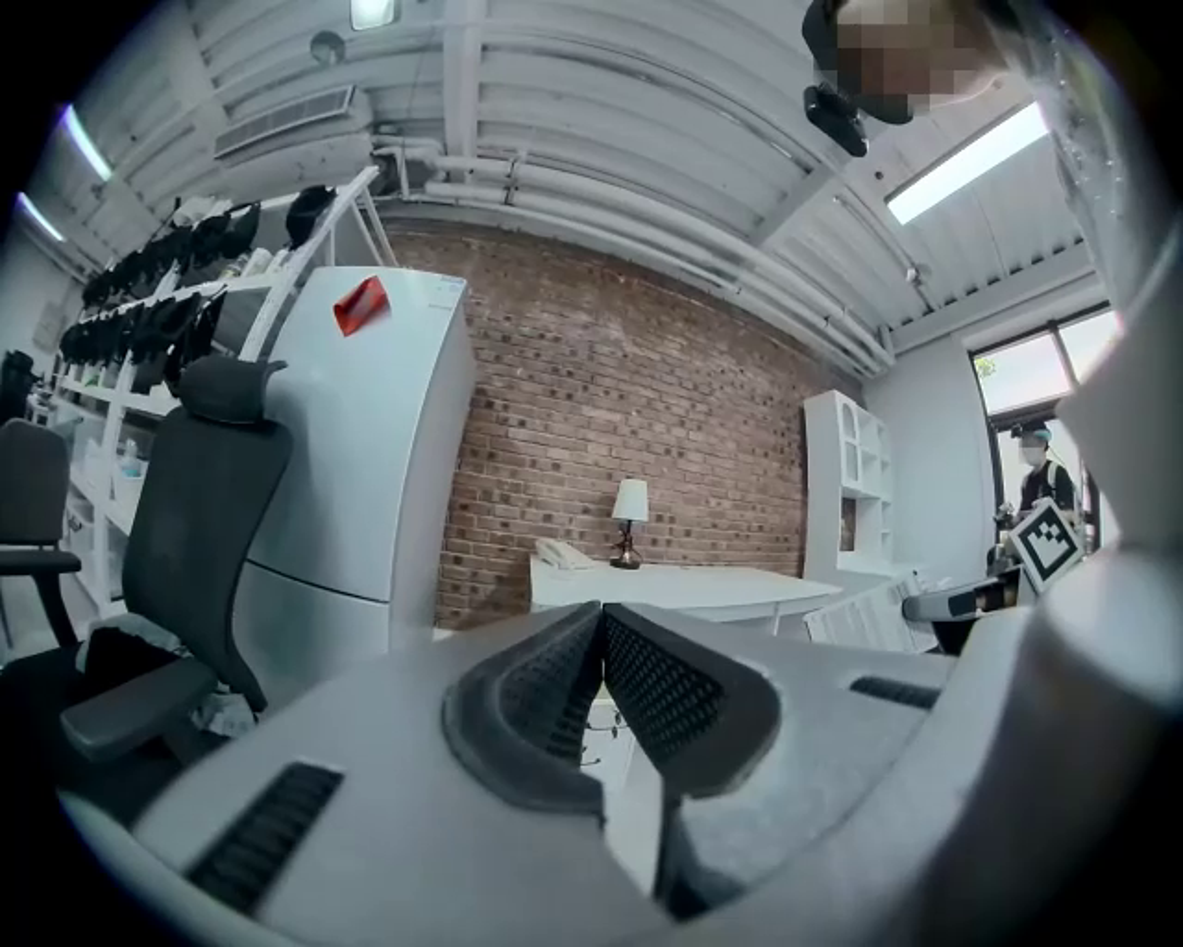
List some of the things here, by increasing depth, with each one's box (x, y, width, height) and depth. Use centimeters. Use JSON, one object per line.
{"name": "red object", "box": [333, 276, 57, 61], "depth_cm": 53.5}
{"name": "white telephone", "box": [536, 538, 61, 32], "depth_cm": 96.6}
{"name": "table lamp", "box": [610, 479, 39, 91], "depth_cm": 114.0}

